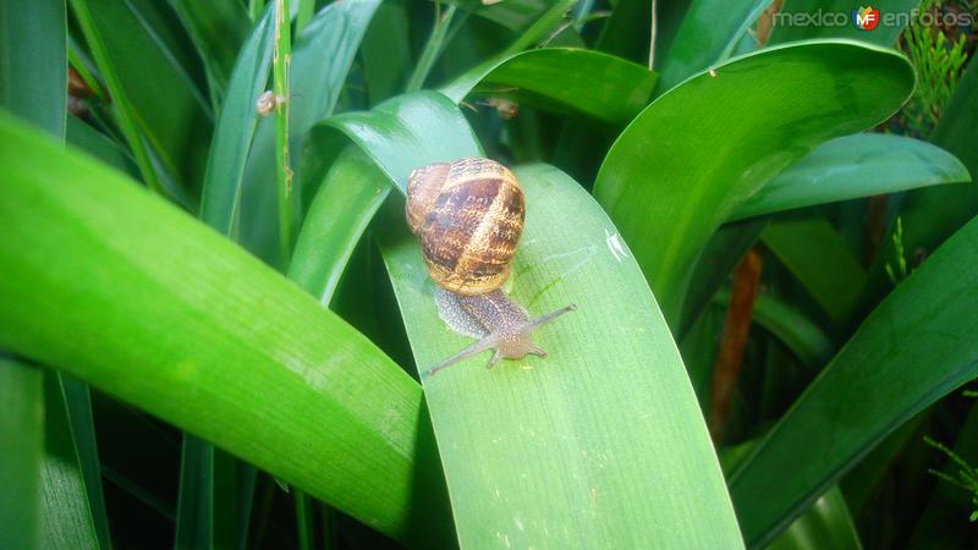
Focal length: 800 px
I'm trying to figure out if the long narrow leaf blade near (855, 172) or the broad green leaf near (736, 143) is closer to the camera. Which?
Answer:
broad green leaf
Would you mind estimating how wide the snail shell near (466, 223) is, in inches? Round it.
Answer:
1
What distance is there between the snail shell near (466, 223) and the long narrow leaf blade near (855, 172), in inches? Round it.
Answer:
4
